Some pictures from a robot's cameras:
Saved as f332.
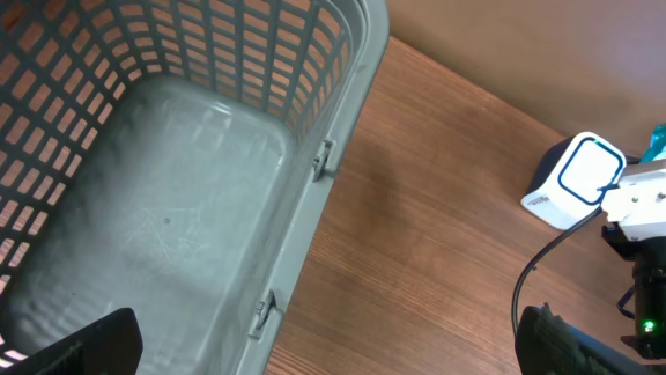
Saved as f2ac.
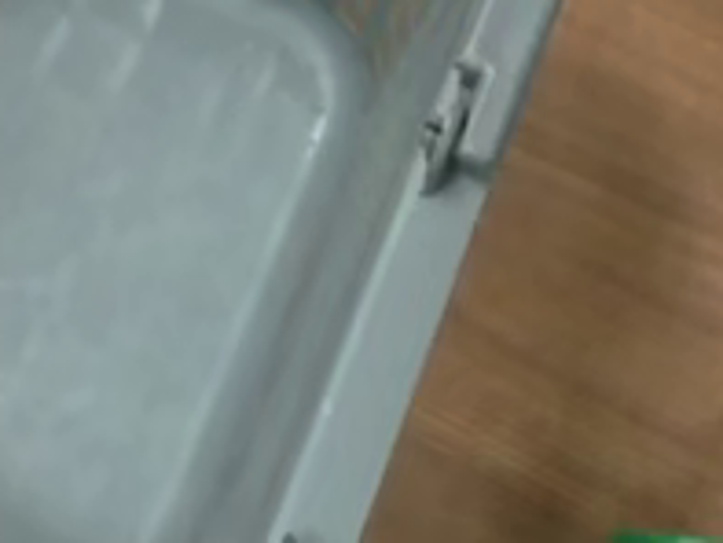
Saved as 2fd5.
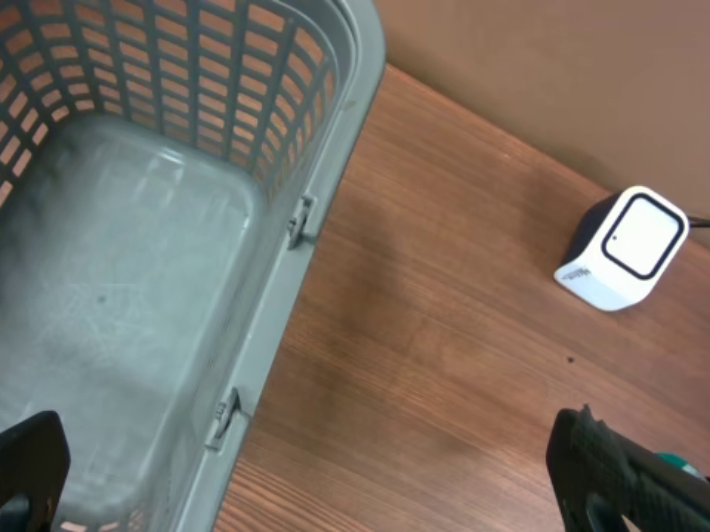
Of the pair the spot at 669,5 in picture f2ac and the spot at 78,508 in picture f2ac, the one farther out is the spot at 669,5 in picture f2ac.
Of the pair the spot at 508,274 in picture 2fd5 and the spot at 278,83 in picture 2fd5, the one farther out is the spot at 508,274 in picture 2fd5.
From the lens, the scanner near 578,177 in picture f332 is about 21.1 inches away.
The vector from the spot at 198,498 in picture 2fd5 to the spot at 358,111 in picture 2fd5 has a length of 8.0 inches.
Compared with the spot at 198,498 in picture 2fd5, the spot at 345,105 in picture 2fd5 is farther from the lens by 2.6 inches.
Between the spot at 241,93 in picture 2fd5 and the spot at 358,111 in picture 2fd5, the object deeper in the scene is the spot at 241,93 in picture 2fd5.
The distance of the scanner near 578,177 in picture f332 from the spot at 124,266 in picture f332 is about 24.5 inches.
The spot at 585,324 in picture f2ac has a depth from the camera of 20.7 inches.
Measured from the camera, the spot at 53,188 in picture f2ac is 20.1 inches away.
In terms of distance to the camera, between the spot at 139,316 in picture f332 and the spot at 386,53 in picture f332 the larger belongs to the spot at 386,53 in picture f332.
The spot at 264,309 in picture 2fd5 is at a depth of 8.8 inches.
